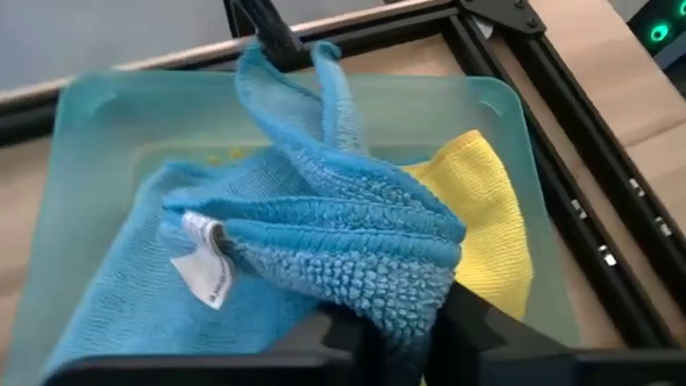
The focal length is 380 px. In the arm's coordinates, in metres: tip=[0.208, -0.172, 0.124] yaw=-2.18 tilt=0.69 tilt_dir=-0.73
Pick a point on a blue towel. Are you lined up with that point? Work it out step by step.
Blue towel: at (319, 233)
Going straight down, the gripper lands at: (396, 273)
Gap right in the image ≈ -0.023 m
Gap up in the image ≈ 0.005 m
Image right, in the arm's axes = (cos(yaw), sin(yaw)) = (cos(-2.18), sin(-2.18)) = (-0.572, -0.820)
Image up, in the arm's axes = (-sin(yaw), cos(yaw)) = (0.820, -0.572)
Move = gap right × image right + gap up × image up = -0.023 × (-0.572, -0.820) + 0.005 × (0.820, -0.572) = (0.017, 0.016) m
Target = tip + move = (0.208, -0.172) + (0.017, 0.016) = (0.225, -0.156) m
Distance to move = √(0.017² + 0.016²) = 0.023 m
Lined up (within 0.02 m)? 0.023 ≥ 0.02, so no
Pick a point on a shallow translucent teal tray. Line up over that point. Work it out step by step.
Shallow translucent teal tray: at (86, 128)
Going straight down, the gripper lands at: (396, 273)
Gap right in the image ≈ -0.180 m
Gap up in the image ≈ 0.112 m
Image right, in the arm's axes = (cos(yaw), sin(yaw)) = (cos(-2.18), sin(-2.18)) = (-0.572, -0.820)
Image up, in the arm's axes = (-sin(yaw), cos(yaw)) = (0.820, -0.572)
Move = gap right × image right + gap up × image up = -0.180 × (-0.572, -0.820) + 0.112 × (0.820, -0.572) = (0.195, 0.084) m
Target = tip + move = (0.208, -0.172) + (0.195, 0.084) = (0.403, -0.088) m
Distance to move = √(0.195² + 0.084²) = 0.212 m
Lined up before the move (within 0.02 m)? 0.212 ≥ 0.02, so no
